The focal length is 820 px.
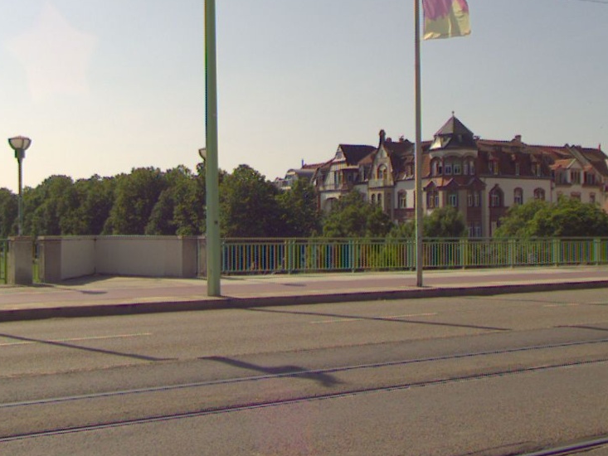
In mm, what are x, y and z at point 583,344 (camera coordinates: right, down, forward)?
(3156, 1282, 9903)

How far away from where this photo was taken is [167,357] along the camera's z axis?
8.28 meters

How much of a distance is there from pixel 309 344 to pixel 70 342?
3.26m

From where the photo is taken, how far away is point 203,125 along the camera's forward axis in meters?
17.1

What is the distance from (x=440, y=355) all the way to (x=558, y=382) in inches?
60.5

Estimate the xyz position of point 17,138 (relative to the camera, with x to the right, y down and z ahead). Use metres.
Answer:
(-6.95, -2.11, 19.12)

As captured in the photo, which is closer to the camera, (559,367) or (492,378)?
(492,378)

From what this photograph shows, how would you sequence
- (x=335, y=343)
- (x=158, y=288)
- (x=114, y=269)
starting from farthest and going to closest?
(x=114, y=269) > (x=158, y=288) > (x=335, y=343)

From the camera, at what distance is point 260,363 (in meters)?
8.21

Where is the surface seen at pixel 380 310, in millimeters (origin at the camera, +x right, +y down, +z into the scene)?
(1307, 1402, 14823)

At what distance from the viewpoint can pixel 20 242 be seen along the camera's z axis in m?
19.1

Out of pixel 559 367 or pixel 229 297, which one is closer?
pixel 559 367

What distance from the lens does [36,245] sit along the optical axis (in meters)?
19.5

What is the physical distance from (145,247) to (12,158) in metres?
4.56

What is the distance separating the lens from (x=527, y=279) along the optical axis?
74.3ft

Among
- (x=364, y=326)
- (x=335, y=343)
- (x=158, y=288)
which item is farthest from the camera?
(x=158, y=288)

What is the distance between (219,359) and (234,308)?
22.0 feet

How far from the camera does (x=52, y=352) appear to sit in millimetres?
9200

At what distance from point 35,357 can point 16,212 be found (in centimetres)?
1124

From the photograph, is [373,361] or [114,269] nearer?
[373,361]

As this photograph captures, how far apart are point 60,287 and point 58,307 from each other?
2466mm

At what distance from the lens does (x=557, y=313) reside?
1426cm

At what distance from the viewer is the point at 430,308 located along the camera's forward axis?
15153 millimetres
